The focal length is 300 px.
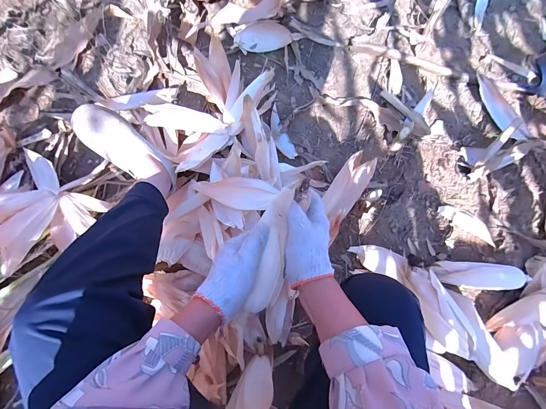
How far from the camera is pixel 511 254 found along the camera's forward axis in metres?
0.735

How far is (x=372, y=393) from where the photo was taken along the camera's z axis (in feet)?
0.968

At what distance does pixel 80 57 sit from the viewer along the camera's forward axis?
856 mm

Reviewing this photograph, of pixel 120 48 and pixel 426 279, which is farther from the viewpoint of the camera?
pixel 120 48

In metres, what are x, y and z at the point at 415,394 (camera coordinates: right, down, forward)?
(0.141, 0.189, 0.292)

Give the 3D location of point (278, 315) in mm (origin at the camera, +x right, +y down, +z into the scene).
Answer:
(13, 247, 659)

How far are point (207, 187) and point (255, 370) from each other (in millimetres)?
408

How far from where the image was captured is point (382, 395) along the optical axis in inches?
11.47

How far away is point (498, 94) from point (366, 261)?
61.6 cm

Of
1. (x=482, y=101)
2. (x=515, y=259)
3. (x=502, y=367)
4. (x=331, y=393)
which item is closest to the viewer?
(x=331, y=393)

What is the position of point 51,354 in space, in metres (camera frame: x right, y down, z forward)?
(-0.236, 0.160, 0.315)

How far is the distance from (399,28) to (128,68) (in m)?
0.840

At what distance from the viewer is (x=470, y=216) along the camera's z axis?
767 mm

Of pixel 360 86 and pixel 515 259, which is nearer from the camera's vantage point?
pixel 515 259

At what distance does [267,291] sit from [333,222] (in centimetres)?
34.9

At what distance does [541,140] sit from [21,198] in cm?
127.5

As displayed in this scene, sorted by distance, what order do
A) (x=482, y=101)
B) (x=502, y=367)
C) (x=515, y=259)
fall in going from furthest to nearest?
(x=482, y=101)
(x=515, y=259)
(x=502, y=367)

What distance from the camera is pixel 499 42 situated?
934 millimetres

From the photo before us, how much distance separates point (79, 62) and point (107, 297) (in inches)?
31.75

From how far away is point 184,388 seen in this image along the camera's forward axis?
0.331 m

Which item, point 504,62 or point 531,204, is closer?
point 531,204

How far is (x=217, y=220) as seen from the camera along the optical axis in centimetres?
65.3

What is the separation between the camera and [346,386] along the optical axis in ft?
1.047
